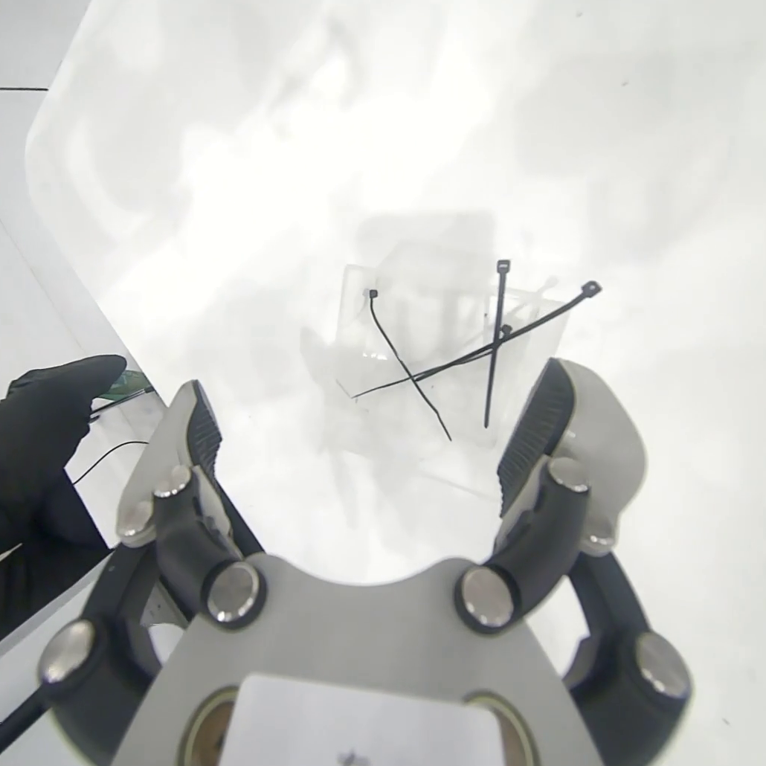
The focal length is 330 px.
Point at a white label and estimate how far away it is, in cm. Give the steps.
Pixel: (290, 726)
Endpoints: (230, 725), (498, 725)
Size in pixels = 498 - 230 = 268 px
Physical size ~ 3.5 cm
Depth = focal length * physical size / size in pixels = 330 * 3.5 / 268 = 4.3 cm
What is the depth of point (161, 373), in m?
0.25
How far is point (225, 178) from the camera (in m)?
0.20
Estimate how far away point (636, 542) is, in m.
0.17
